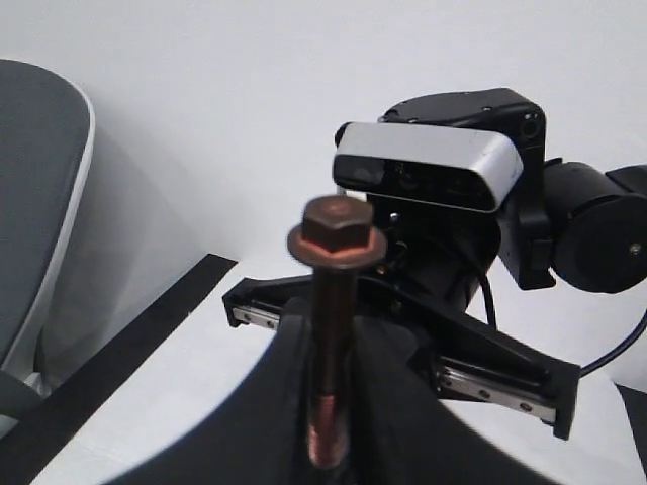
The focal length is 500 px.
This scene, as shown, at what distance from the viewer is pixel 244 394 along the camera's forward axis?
3.21 inches

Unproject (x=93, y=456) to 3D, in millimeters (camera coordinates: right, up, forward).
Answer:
(-208, -212, 454)

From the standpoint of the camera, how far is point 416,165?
7.58 inches

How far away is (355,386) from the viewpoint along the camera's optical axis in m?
0.097

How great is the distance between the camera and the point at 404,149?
0.194m

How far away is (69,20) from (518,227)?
0.683 meters

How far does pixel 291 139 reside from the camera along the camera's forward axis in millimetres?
672

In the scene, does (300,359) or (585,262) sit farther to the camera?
(585,262)

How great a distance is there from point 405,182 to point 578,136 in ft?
1.488

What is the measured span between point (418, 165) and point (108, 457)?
42.2cm

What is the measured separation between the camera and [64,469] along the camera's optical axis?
17.22 inches

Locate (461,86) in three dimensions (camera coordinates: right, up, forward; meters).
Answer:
(0.159, 0.156, 0.581)

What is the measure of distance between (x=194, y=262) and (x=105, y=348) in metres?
0.250

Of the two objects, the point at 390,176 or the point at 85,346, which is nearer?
the point at 390,176

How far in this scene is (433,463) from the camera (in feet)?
0.209

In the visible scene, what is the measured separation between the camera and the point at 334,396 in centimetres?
10.5

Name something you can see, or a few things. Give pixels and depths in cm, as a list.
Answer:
- copper bolt [333,293]: 9.4 cm

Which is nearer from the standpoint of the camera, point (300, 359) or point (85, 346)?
point (300, 359)
